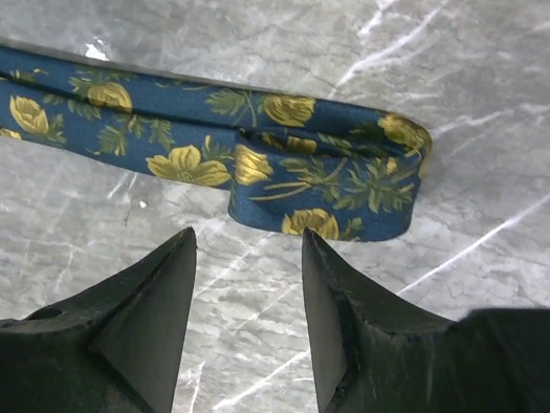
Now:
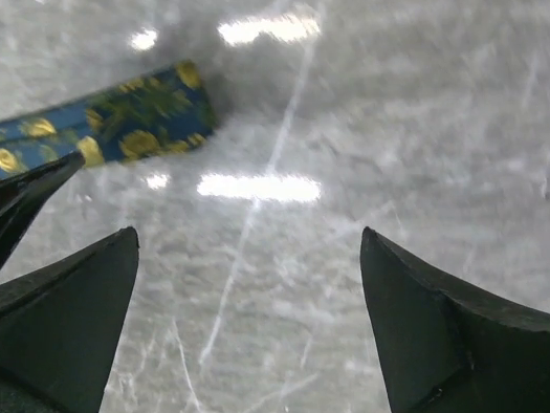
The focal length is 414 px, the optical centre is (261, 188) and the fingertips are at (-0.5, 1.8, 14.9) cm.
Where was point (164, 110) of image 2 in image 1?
[376, 204]
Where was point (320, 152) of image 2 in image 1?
[501, 283]
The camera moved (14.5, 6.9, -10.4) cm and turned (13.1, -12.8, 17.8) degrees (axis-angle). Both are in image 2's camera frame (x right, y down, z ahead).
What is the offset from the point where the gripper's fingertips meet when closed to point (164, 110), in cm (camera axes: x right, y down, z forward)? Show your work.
In image 1: (376, 204)
Lens distortion: small
Corrected for the turn = (376, 204) rotated by (-13.1, 12.8, -17.8) degrees = (503, 250)
Parallax in x = 503 − 164 = 339 px
Pixels from centre = 503 − 261 = 242 px
Depth = (focal length × move right − pixels from centre × move ahead) / parallax = (414 × 14.5 − 242 × (-10.4)) / 339 = (6003 − (-2516.8)) / 339 = 8519.8 / 339 = 25.1 cm
Right of the camera = (x − centre x) × depth / focal length = (164 − 261) × 25.1 / 414 = -5.9 cm
Down from the camera = (y − centre y) × depth / focal length = (110 − 188) × 25.1 / 414 = -4.7 cm
From the fingertips = (right, down, depth) − fingertips = (-5.9, -4.7, 25.1) − (-0.5, 1.8, 14.9) = (-5.4, -6.5, 10.2) cm
Is that point where the fingertips would close? no
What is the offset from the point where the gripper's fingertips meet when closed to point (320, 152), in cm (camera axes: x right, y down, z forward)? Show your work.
In image 1: (501, 283)
Lens distortion: small
Corrected for the turn = (501, 283) rotated by (-13.1, 12.8, -17.8) degrees = (710, 299)
Parallax in x = 710 − 320 = 390 px
Pixels from centre = 710 − 261 = 449 px
Depth = (focal length × move right − pixels from centre × move ahead) / parallax = (414 × 14.5 − 449 × (-10.4)) / 390 = (6003 − (-4669.6)) / 390 = 10672.6 / 390 = 27.4 cm
Right of the camera = (x − centre x) × depth / focal length = (320 − 261) × 27.4 / 414 = 3.9 cm
Down from the camera = (y − centre y) × depth / focal length = (152 − 188) × 27.4 / 414 = -2.4 cm
From the fingertips = (right, down, depth) − fingertips = (3.9, -2.4, 27.4) − (-0.5, 1.8, 14.9) = (4.4, -4.2, 12.5) cm
Is that point where the fingertips would close? no
